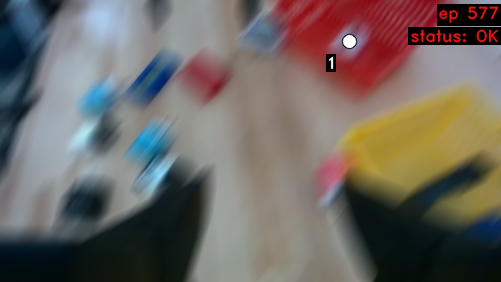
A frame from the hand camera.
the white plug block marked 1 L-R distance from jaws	right by 0.096 metres
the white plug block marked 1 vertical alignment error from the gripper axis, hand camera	up by 0.062 metres
